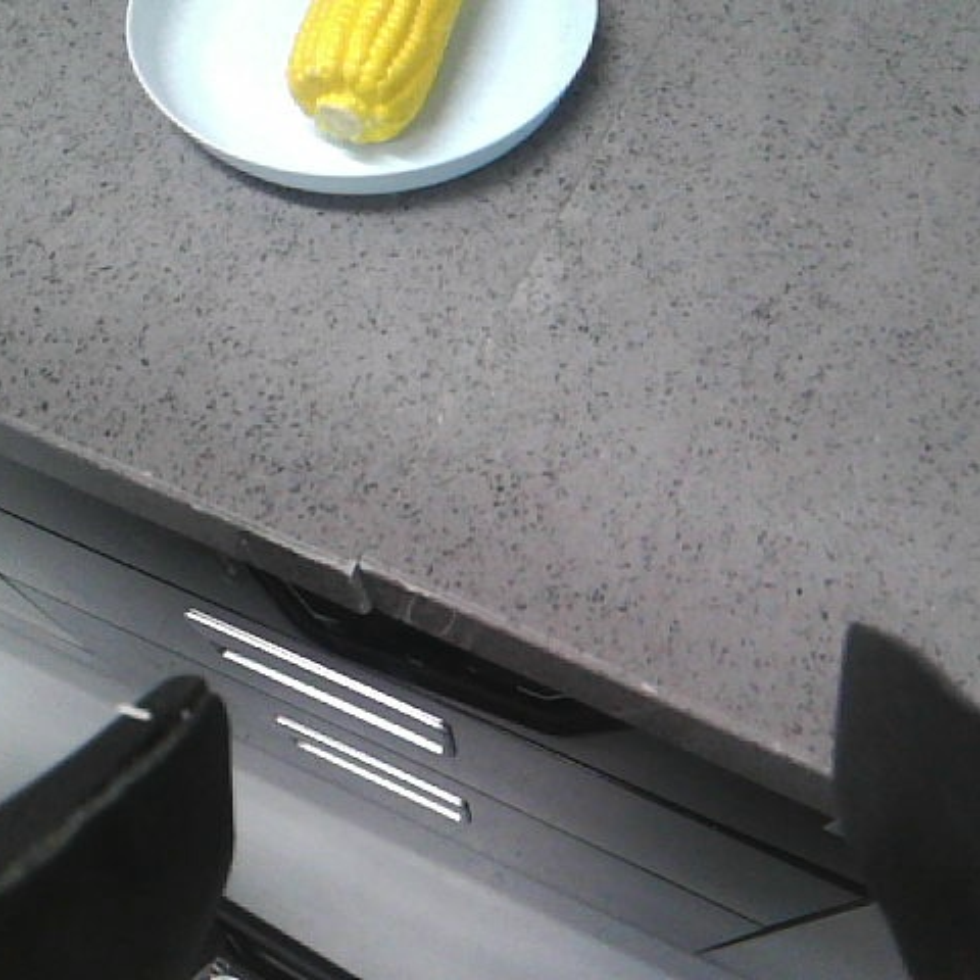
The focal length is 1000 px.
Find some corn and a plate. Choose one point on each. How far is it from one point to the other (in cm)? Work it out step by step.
Corn: pixel (366, 56), depth ≈ 35.3 cm
Plate: pixel (207, 56), depth ≈ 40.7 cm
Difference in the image plane ≈ 7.5 cm
Depth difference = 40.7 − 35.3 = 5.4 cm
Total distance = √(difference in the image plane² + depth difference²) = √(7.5² + 5.4²) = 9.2 cm
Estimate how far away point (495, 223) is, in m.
0.374
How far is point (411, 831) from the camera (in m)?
1.089
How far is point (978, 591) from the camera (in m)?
0.307
